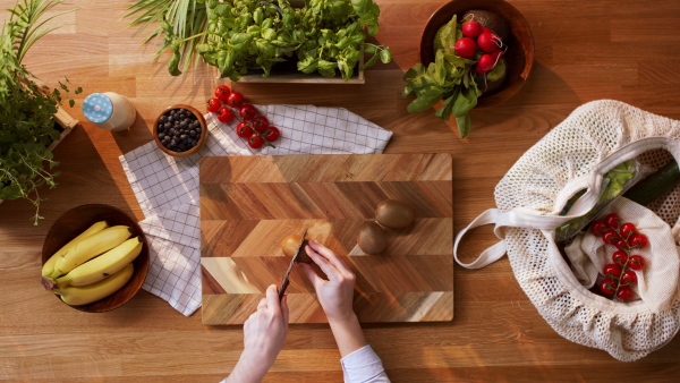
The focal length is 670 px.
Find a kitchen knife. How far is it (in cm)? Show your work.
Pixel: (290, 267)
Endpoints: (279, 299), (306, 229)
Span in pixels = √((306 − 279)² + (299 − 229)²) = 75 px
Real span ≈ 13.0 cm
Distance = focal length × real span / span in pixels = 670 × 13.0 / 75 = 116.1 cm
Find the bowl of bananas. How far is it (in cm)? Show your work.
Pixel: (94, 258)
Endpoints: (60, 299), (128, 216)
Span in pixels = √((128 − 60)² + (299 − 216)²) = 107 px
Real span ≈ 19.4 cm
Distance = focal length × real span / span in pixels = 670 × 19.4 / 107 = 121.5 cm
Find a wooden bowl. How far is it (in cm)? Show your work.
Pixel: (82, 224)
Endpoints: (68, 211), (134, 295)
Span in pixels = √((134 − 68)² + (295 − 211)²) = 107 px
Real span ≈ 19.5 cm
Distance = focal length × real span / span in pixels = 670 × 19.5 / 107 = 122.1 cm
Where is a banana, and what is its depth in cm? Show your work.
Pixel: (102, 264)
Endpoints: (59, 287), (142, 244)
Span in pixels = √((142 − 59)² + (287 − 244)²) = 93 px
Real span ≈ 16.6 cm
Distance = focal length × real span / span in pixels = 670 × 16.6 / 93 = 119.6 cm
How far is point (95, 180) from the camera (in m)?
1.27
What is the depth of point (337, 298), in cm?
119.4
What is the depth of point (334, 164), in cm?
125.3
